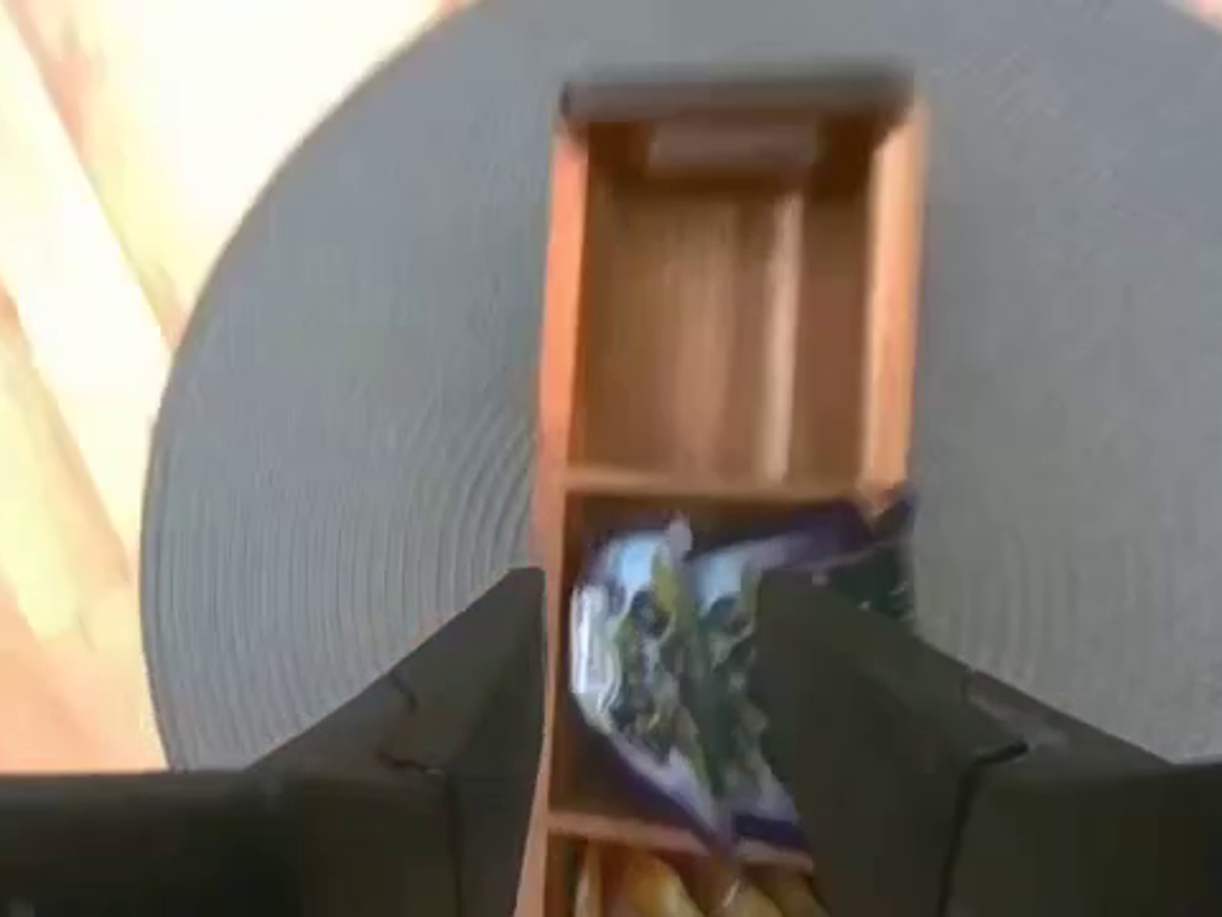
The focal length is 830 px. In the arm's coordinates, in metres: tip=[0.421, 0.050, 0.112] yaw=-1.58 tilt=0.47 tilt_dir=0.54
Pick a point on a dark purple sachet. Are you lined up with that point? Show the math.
Dark purple sachet: pixel (703, 668)
Going straight down, the gripper lands at: (711, 565)
Error right in the picture ≈ -0.001 m
Error up in the picture ≈ -0.019 m
Picture right, in the arm's axes = (cos(yaw), sin(yaw)) = (cos(-1.58), sin(-1.58)) = (-0.009, -1.000)
Picture up, in the arm's axes = (-sin(yaw), cos(yaw)) = (1.000, -0.009)
Move = error right × picture right + error up × picture up = -0.001 × (-0.009, -1.000) + (-0.019) × (1.000, -0.009) = (-0.019, 0.001) m
Goal = tip + move = (0.421, 0.050) + (-0.019, 0.001) = (0.402, 0.051) m
Length of the move = √((-0.019)² + 0.001²) = 0.019 m
Lined up (within 0.02 m)? 0.019 < 0.02, so yes
